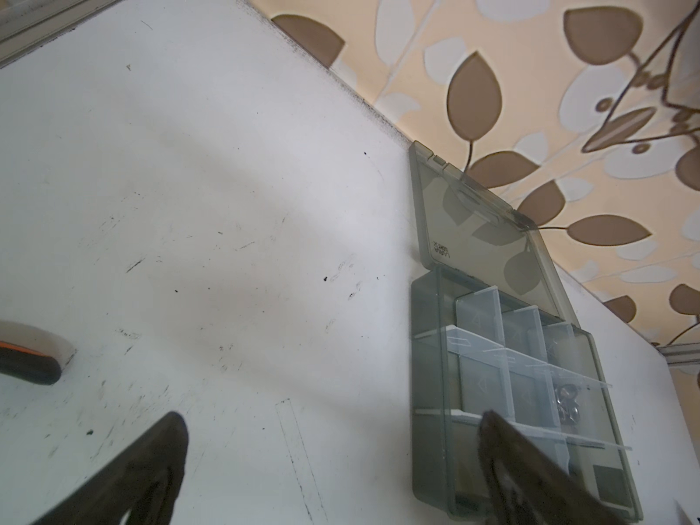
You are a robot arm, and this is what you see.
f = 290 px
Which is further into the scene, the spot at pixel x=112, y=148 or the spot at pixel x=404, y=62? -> the spot at pixel x=404, y=62
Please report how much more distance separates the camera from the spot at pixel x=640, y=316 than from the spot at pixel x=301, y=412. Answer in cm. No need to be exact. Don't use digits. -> forty-five centimetres
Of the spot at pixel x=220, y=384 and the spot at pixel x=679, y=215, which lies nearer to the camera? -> the spot at pixel x=220, y=384
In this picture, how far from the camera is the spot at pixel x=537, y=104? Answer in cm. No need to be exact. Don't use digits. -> forty-one centimetres
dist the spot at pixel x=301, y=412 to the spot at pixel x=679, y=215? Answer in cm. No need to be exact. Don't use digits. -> sixty-three centimetres
